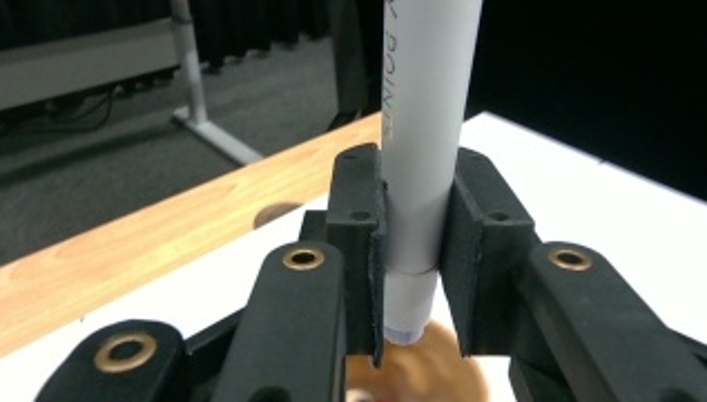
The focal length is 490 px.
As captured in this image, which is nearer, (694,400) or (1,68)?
(694,400)

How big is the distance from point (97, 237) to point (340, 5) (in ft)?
3.889

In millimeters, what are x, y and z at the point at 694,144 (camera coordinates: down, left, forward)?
(-83, -500, 687)

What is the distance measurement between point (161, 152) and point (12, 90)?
441 millimetres

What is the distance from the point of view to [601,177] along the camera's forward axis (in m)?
0.404

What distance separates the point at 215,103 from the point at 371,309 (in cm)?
203.4

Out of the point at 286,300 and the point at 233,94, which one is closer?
the point at 286,300

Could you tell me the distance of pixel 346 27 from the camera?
4.558ft

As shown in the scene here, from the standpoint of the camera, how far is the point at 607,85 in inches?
30.79

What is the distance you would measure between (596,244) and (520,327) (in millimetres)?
287

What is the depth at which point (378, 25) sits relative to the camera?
1312 mm

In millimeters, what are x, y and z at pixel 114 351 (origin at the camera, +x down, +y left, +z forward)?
(19, 30, 62)

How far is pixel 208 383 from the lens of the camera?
2.76 inches

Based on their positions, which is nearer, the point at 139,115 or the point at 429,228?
the point at 429,228

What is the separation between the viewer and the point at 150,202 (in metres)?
1.445

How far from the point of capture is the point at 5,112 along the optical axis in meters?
1.765

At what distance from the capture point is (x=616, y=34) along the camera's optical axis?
2.454 feet

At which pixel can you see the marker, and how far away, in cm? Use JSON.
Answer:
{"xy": [429, 108], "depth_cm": 8.4}
